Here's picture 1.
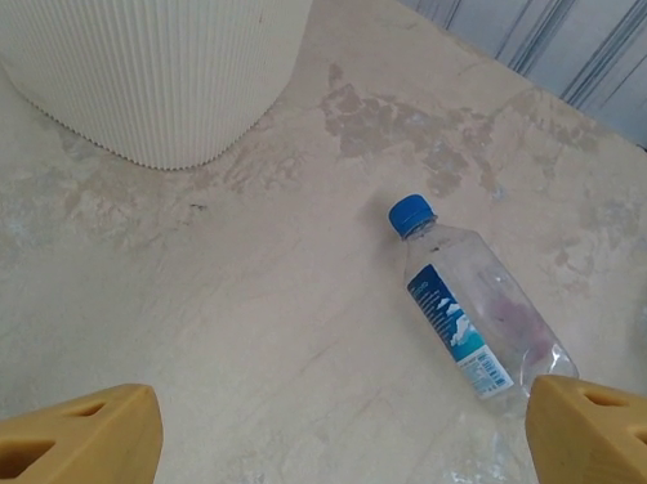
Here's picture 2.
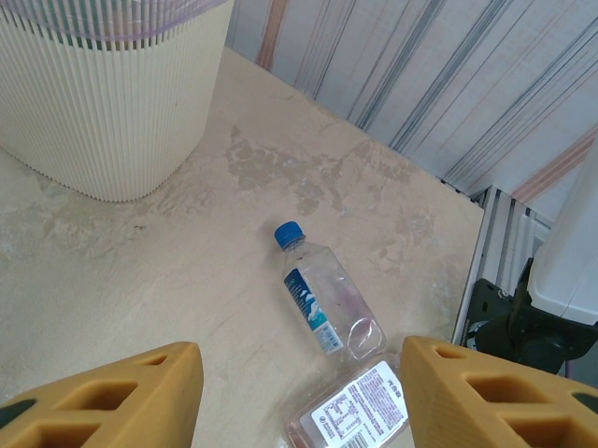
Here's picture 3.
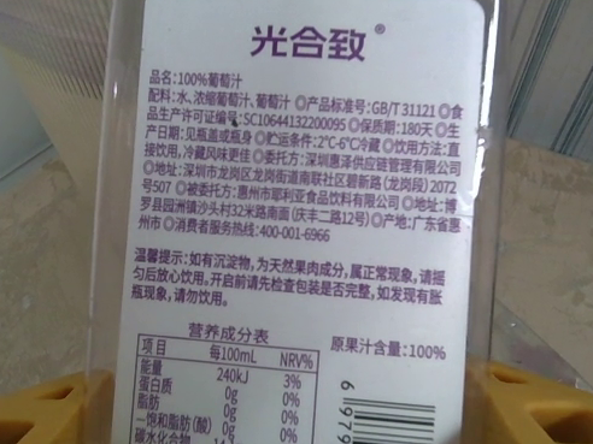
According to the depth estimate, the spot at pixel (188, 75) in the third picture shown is 0.07 m from the camera.
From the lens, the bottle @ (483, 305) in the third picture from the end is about 0.32 m away.
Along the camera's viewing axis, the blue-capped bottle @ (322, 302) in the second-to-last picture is 0.36 m out.
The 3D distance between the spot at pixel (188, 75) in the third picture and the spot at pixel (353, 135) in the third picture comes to 0.03 m.
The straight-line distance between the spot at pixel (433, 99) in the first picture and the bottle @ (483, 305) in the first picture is 0.25 m.
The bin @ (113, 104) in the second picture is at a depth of 0.29 m.
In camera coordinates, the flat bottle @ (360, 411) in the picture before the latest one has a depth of 0.32 m.
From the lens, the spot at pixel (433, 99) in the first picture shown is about 0.49 m away.
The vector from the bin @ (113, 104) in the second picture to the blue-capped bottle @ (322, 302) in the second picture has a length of 0.26 m.
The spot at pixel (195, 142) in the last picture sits 0.07 m from the camera.
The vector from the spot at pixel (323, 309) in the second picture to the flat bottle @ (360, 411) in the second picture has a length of 0.10 m.
